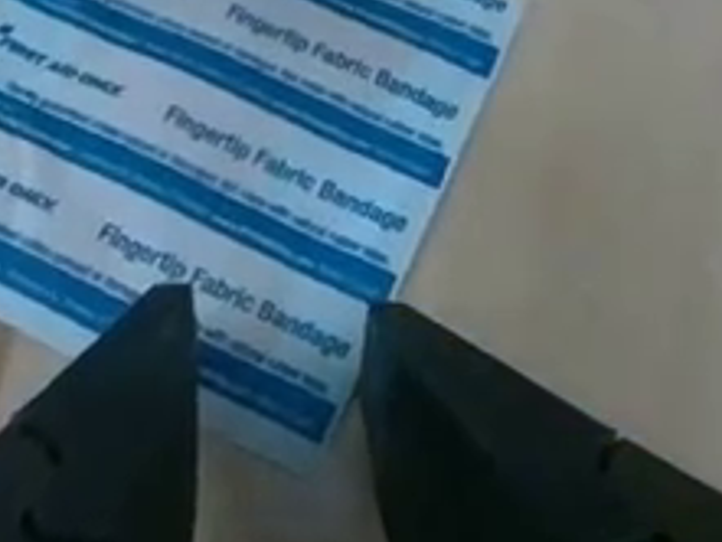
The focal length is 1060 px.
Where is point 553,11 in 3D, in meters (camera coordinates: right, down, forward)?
(0.023, -0.032, 0.132)

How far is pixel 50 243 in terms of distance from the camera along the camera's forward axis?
0.375ft

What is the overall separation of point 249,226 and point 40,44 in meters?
0.034

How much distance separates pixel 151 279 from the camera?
0.114m

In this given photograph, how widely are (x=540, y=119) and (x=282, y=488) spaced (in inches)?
2.04

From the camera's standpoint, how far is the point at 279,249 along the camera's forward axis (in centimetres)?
11.7

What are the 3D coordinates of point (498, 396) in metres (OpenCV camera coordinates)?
(0.010, 0.010, 0.086)

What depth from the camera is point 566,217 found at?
4.85 inches

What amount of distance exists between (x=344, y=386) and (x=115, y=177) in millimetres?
34

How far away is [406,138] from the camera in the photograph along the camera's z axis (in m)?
0.124

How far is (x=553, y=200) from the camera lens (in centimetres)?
12.4

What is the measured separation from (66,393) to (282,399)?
0.034 meters

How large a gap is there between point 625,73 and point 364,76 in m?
0.031

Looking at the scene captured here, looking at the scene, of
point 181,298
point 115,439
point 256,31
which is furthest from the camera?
point 256,31

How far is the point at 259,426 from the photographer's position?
11.1 centimetres

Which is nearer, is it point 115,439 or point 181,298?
point 115,439

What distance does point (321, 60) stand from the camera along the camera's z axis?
12.6 cm

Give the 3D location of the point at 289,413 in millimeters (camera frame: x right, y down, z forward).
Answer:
(-8, 15, 112)

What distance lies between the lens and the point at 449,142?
124 millimetres

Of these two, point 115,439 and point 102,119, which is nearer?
point 115,439

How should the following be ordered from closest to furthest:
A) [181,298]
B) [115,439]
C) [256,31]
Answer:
1. [115,439]
2. [181,298]
3. [256,31]

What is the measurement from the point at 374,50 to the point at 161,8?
26mm
